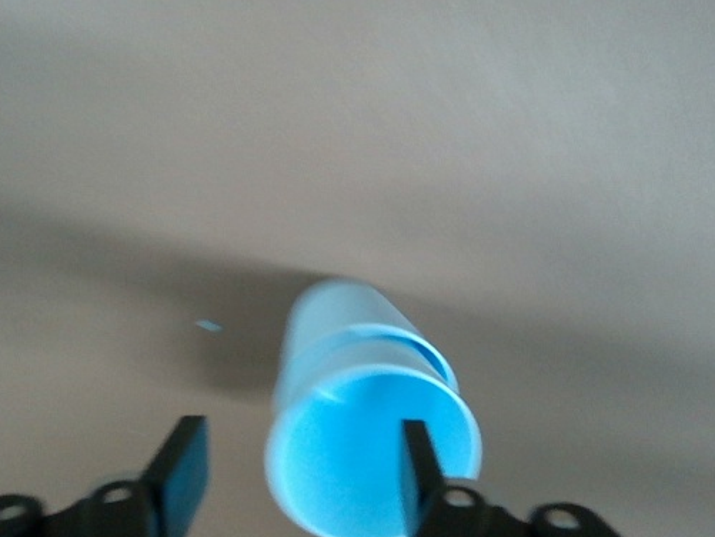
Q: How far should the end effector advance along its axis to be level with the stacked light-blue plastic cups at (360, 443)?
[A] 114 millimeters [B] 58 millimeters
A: B
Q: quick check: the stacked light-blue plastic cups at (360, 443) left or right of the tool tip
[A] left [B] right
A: B
